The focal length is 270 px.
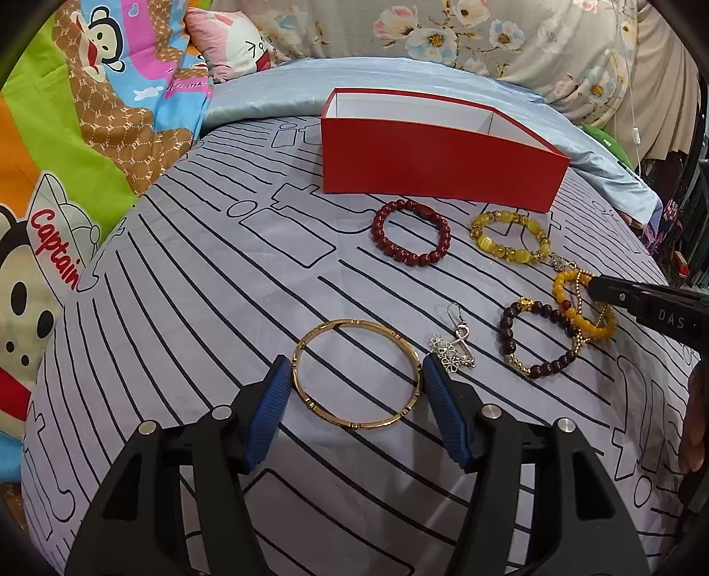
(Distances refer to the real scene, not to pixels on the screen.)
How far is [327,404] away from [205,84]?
25.68 inches

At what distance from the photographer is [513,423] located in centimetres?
6.4

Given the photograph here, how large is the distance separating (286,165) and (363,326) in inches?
7.95

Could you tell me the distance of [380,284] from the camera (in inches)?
6.23

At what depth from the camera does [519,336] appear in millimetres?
138

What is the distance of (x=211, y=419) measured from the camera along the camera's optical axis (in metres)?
0.065

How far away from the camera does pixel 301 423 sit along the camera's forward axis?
0.351 ft

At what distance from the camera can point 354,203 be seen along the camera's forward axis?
0.687ft

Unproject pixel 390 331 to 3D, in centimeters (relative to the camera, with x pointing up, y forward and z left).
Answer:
(-2.3, 13.8, -1.8)

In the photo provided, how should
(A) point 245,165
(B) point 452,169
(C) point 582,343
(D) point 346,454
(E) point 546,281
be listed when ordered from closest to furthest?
1. (D) point 346,454
2. (C) point 582,343
3. (E) point 546,281
4. (B) point 452,169
5. (A) point 245,165

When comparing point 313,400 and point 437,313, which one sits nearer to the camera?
point 313,400

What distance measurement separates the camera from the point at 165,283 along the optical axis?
0.151 m

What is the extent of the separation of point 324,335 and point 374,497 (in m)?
0.082

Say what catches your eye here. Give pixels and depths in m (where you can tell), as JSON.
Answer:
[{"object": "cartoon monkey quilt", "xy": [66, 155]}, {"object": "dark red bead bracelet", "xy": [412, 239]}, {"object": "dark brown bead bracelet", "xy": [539, 338]}, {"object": "yellow bead bracelet", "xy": [510, 237]}, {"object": "pink pillow", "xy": [230, 40]}, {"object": "silver charm", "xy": [452, 349], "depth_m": 0.132}]

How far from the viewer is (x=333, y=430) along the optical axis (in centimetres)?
10.6

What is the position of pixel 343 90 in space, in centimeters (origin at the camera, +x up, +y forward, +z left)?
(25.6, 28.7, 1.4)

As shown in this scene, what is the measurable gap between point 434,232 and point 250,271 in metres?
0.131
